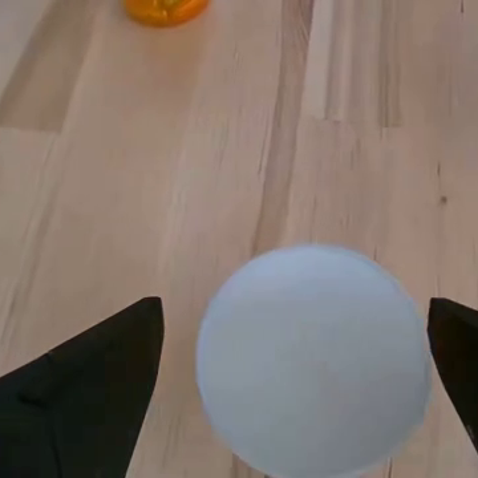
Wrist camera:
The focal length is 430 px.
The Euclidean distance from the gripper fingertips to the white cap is 1.1 in.
